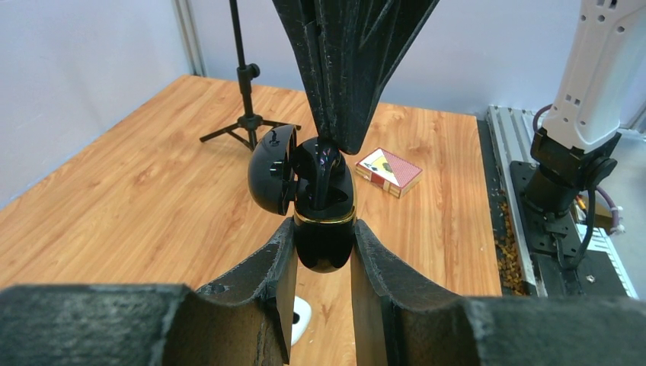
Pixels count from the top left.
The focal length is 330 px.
[request] I'm trying to figure out if the spot at (507, 284) or the spot at (129, 44) is closer to the camera. Which?
[reply] spot at (507, 284)
[request] What is the distance between the camera and the spot at (517, 55) in cm?
[reply] 66.2
[request] Check if the spot at (302, 65) is closer to camera than the spot at (129, 149). (yes/no)
[reply] Yes
[request] Is the spot at (580, 229) less than 100 cm from the camera? (yes/no)
[reply] Yes
[request] How far away does the spot at (400, 15) sit from the point where this was shot in cm?
[reply] 11.8
